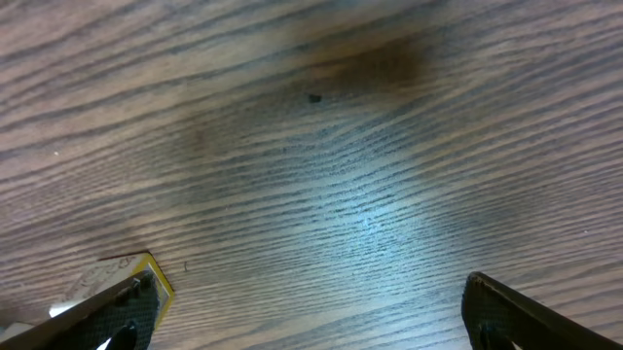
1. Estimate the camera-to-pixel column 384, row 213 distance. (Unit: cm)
12.9 centimetres.
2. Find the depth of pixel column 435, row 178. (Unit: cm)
12.0 centimetres.
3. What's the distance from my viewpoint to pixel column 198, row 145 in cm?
12.1 centimetres.
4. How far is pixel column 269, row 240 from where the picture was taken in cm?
14.0 centimetres.
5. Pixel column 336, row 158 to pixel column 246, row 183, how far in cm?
3.7 centimetres.
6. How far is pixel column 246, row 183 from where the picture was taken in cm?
12.7 centimetres.
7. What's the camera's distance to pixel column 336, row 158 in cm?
12.0 centimetres.
